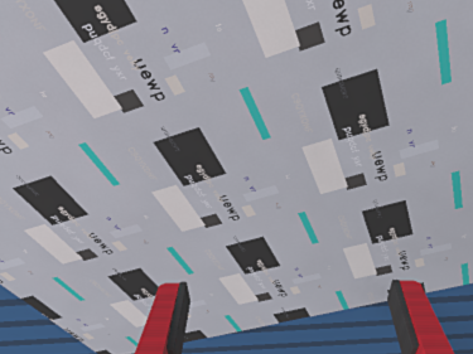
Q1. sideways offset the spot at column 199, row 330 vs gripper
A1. 4.5 centimeters to the left or so.

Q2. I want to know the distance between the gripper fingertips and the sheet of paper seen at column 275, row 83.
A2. Looks like 6.3 centimeters.

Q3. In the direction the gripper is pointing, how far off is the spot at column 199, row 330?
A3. That'd be 5.5 centimeters.

